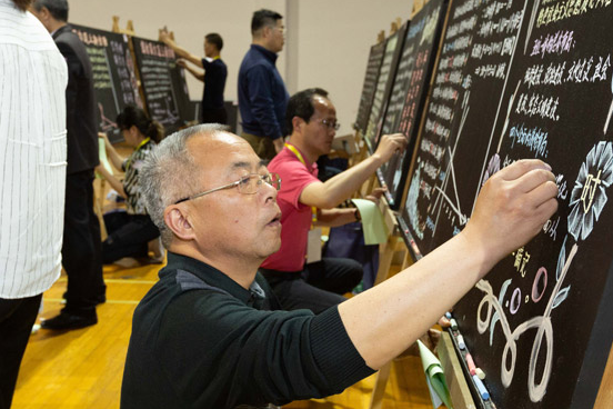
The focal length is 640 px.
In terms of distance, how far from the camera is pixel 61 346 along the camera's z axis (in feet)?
11.6

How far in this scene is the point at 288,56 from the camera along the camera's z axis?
968 cm

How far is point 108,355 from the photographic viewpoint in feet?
11.2

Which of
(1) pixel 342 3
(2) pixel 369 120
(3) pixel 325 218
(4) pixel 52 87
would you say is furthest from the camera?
(1) pixel 342 3

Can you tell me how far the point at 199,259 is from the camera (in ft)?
4.05

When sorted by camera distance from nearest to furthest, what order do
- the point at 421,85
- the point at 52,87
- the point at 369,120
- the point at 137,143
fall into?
the point at 52,87 < the point at 421,85 < the point at 137,143 < the point at 369,120

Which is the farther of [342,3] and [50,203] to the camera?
[342,3]

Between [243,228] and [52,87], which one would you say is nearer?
[243,228]

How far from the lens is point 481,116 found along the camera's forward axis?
1600 mm

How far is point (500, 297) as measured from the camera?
3.83 feet

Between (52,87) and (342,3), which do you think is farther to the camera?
(342,3)

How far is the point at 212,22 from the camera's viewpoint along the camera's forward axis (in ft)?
32.1

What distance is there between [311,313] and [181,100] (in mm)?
7509

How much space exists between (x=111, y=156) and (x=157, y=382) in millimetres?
4353

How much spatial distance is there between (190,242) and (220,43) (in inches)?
208

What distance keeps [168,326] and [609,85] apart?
2.57 ft

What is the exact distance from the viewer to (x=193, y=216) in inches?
48.5

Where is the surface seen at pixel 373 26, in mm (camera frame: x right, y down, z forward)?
(979, -2607, 9418)

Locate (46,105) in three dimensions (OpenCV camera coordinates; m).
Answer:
(-0.67, -0.26, 1.64)

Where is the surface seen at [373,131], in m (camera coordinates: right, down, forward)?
(0.46, -0.51, 4.47)

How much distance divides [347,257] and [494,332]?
272 centimetres

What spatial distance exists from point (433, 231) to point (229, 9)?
8548 millimetres

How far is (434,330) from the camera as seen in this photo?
1458 mm
